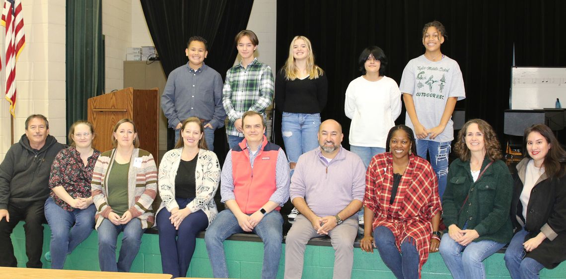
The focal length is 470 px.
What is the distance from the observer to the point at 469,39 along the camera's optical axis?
271 inches

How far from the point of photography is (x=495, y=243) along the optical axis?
2.72 metres

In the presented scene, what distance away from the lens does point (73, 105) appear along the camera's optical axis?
517 cm

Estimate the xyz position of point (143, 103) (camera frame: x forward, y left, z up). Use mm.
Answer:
(4426, 1305, 335)

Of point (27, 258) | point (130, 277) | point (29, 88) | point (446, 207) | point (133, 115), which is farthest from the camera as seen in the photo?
point (29, 88)

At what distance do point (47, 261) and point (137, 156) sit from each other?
3.46ft

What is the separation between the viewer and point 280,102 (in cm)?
371

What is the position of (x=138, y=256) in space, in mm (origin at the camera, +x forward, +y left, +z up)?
(3285, 1003, -815)

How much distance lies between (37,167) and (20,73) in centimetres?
212

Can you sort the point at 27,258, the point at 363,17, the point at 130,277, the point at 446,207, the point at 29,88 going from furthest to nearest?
the point at 363,17 → the point at 29,88 → the point at 27,258 → the point at 446,207 → the point at 130,277

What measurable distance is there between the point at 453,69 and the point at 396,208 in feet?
4.16

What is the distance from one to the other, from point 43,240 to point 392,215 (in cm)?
245

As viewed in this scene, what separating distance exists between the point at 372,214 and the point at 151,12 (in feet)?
10.8

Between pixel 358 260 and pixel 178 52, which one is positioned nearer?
pixel 358 260

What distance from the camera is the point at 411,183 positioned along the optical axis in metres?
2.83

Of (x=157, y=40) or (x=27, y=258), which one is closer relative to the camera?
(x=27, y=258)

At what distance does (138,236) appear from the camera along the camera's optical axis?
3.03 meters

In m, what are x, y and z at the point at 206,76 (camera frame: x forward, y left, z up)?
(3.88, 0.63, 0.52)

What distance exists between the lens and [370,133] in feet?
11.3

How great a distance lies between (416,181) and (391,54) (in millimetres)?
4570

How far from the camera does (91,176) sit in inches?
129

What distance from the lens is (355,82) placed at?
354cm
